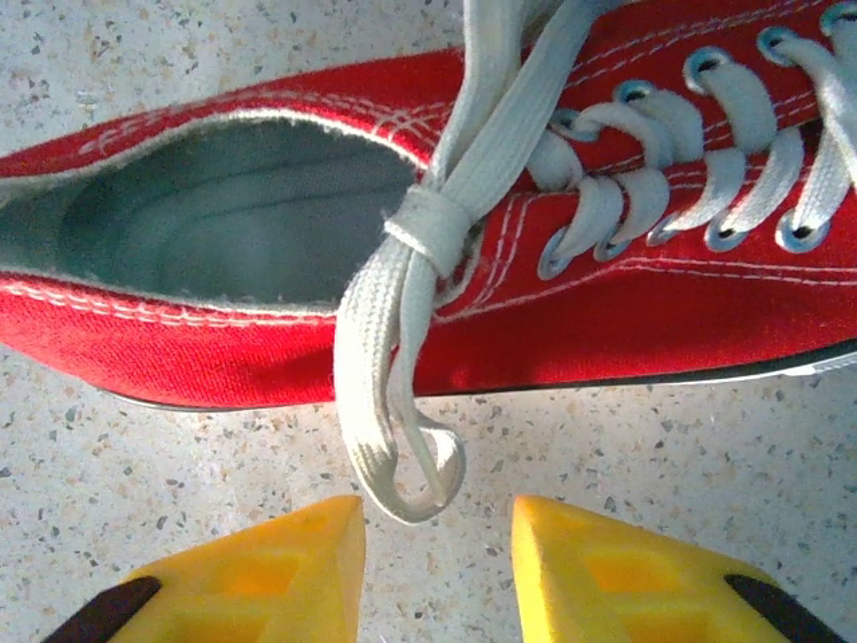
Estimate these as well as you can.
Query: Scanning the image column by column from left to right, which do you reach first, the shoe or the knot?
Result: the knot
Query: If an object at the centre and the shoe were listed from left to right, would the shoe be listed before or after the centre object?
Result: after
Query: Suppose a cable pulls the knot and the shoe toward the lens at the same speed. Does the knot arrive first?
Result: yes
